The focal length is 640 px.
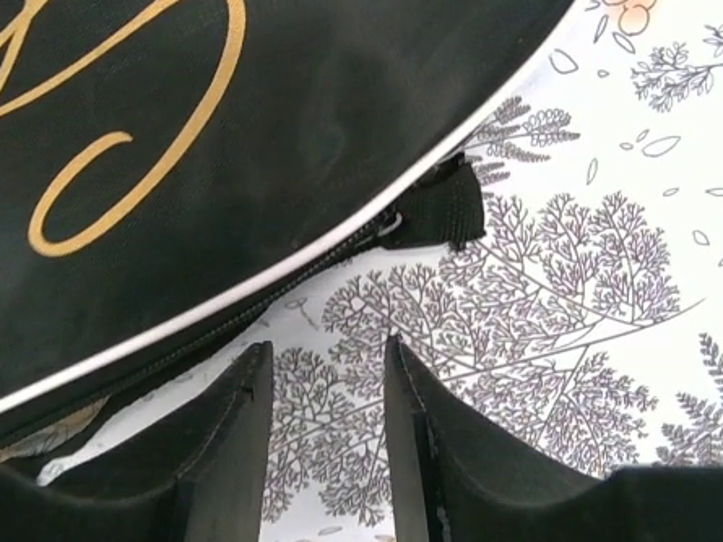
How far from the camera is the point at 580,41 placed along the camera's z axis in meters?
0.173

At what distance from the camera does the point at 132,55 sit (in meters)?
0.137

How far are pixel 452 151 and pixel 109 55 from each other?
89 millimetres

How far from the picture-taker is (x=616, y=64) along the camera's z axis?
17.6 centimetres

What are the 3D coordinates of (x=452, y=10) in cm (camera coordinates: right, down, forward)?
(2.1, -6.1, 15.1)

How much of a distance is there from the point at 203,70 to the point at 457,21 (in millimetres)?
60

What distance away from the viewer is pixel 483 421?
3.82 inches

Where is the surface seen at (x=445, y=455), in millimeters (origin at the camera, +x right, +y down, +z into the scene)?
(11, 24, 83)

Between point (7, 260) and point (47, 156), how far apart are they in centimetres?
2.6

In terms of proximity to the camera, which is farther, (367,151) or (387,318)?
(387,318)

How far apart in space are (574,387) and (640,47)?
0.102 meters

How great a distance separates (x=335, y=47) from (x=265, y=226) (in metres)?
0.044

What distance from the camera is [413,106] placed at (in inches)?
6.04

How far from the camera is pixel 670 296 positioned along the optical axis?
199 millimetres

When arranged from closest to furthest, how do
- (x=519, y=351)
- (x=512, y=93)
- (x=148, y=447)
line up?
(x=148, y=447), (x=512, y=93), (x=519, y=351)

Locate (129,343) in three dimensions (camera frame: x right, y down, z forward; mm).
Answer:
(-56, 17, 151)

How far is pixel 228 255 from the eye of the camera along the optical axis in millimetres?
151

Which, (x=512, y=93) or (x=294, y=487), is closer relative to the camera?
(x=512, y=93)

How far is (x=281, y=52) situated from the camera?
143mm

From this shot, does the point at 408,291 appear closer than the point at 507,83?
No

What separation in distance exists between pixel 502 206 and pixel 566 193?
0.019 meters

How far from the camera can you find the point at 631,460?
0.215m

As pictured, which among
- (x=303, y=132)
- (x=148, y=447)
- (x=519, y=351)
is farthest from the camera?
(x=519, y=351)
